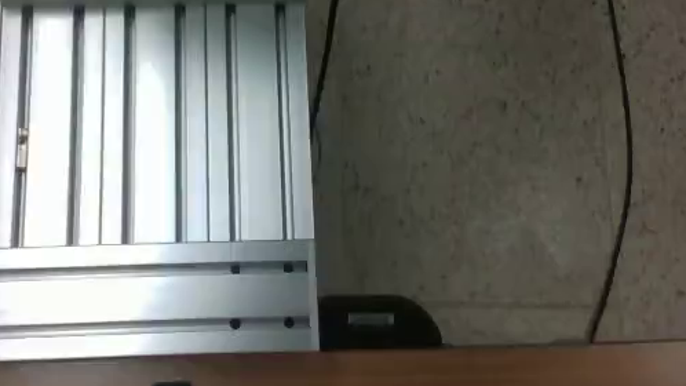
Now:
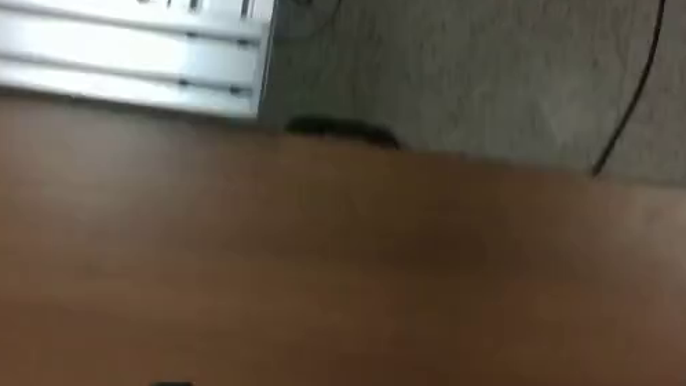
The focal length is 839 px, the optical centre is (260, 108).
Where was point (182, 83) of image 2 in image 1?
[233, 324]
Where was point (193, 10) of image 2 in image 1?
[234, 242]
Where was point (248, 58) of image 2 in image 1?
[298, 284]
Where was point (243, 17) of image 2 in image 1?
[285, 240]
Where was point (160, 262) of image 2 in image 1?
out of view
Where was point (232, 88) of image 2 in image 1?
[286, 321]
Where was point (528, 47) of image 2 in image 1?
[510, 171]
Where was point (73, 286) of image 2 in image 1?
out of view
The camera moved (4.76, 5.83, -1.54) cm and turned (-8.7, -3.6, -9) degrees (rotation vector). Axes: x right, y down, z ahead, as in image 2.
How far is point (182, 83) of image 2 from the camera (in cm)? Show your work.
In image 1: (233, 324)
Lens distortion: small
With the camera's turn undone = (233, 324) rotated by (8.7, 3.6, 9) degrees = (263, 190)
Shift in y = 190 - 83 = 107 px
Pixels from centre = 190 - 108 = 82 px
Depth = (focal length · move down - pixels from centre · move ahead) / shift = (839 · 5.83 - 82 · (-1.54)) / 107 = (4891.37 - (-126.28)) / 107 = 5017.65 / 107 = 46.9 cm
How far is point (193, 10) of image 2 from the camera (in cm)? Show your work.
In image 1: (234, 242)
Lens distortion: small
With the camera's turn undone = (234, 242) rotated by (8.7, 3.6, 9) degrees = (276, 112)
Shift in y = 112 - 10 = 102 px
Pixels from centre = 112 - 108 = 4 px
Depth = (focal length · move down - pixels from centre · move ahead) / shift = (839 · 5.83 - 4 · (-1.54)) / 102 = (4891.37 - (-6.16)) / 102 = 4897.53 / 102 = 48.0 cm
